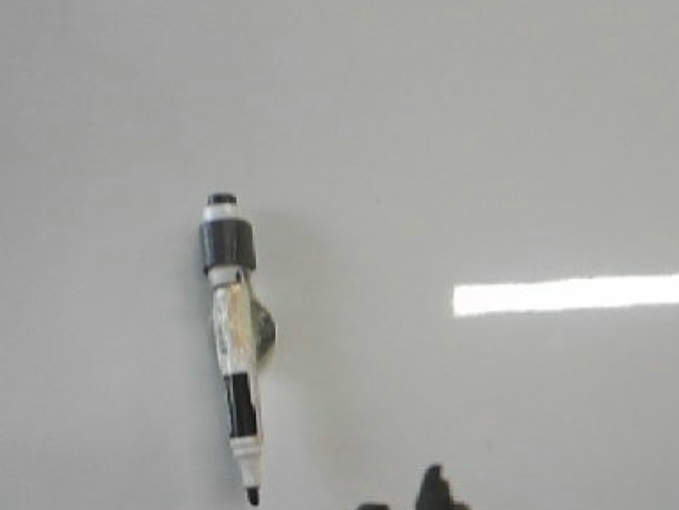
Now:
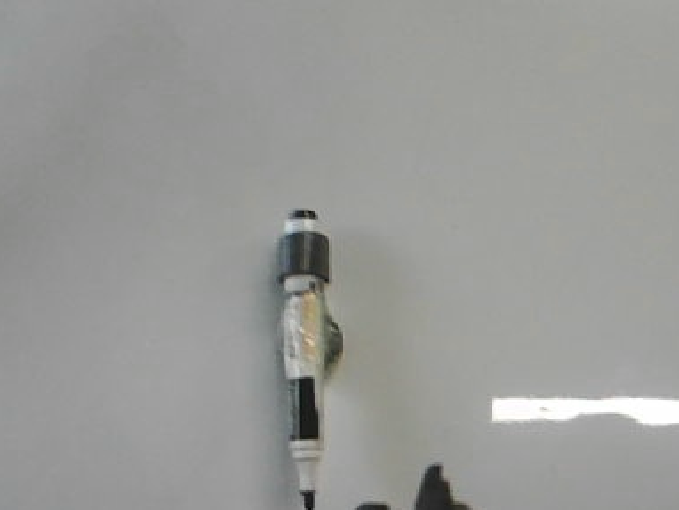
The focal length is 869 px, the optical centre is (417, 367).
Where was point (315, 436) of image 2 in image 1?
[253, 432]
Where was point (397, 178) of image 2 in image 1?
[321, 153]
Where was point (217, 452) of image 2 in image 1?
[155, 448]
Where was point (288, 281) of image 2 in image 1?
[213, 273]
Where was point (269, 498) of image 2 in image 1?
[213, 492]
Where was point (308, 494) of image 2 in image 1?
[252, 490]
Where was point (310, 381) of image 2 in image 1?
[243, 376]
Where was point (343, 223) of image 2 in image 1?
[263, 199]
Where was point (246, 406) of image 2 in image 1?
[180, 400]
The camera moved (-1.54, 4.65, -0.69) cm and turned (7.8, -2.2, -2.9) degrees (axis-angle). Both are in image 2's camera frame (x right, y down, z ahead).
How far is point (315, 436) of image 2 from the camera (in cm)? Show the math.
In image 1: (253, 432)
Lens distortion: small
Corrected for the turn = (253, 432) rotated by (-7.8, 2.2, 2.9) degrees = (278, 544)
Disparity in y = 544 − 436 = 108 px
Pixels from centre = 544 − 367 = 177 px
Depth = (focal length × move down − pixels from centre × move ahead) / disparity = (869 × 4.65 − 177 × (-0.69)) / 108 = (4040.85 − (-122.13)) / 108 = 4162.98 / 108 = 38.5 cm
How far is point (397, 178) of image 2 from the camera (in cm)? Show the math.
In image 1: (321, 153)
Lens distortion: small
Corrected for the turn = (321, 153) rotated by (-7.8, 2.2, 2.9) degrees = (364, 272)
Disparity in y = 272 − 178 = 94 px
Pixels from centre = 272 − 367 = -95 px
Depth = (focal length × move down − pixels from centre × move ahead) / disparity = (869 × 4.65 − (-95) × (-0.69)) / 94 = (4040.85 − 65.55) / 94 = 3975.3 / 94 = 42.3 cm
